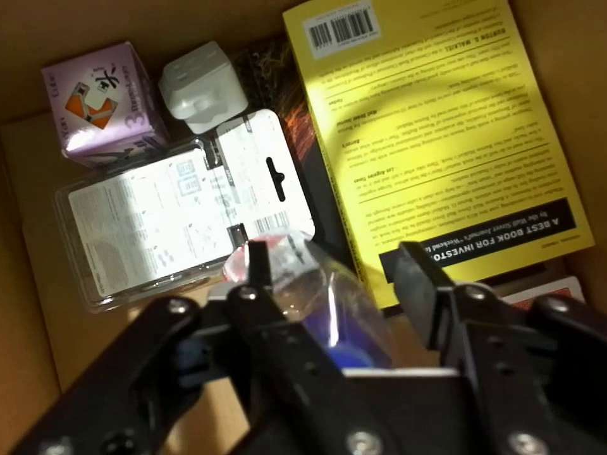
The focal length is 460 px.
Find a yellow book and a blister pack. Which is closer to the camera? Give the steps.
Yellow book: pixel (439, 151), depth ≈ 29.8 cm
Blister pack: pixel (160, 214), depth ≈ 33.3 cm
Depths: 29.8 < 33.3
Closer: yellow book
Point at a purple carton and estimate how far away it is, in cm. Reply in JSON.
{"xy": [105, 105], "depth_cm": 29.7}
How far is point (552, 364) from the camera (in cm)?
11.6
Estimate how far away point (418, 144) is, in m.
0.300
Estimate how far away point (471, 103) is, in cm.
29.7
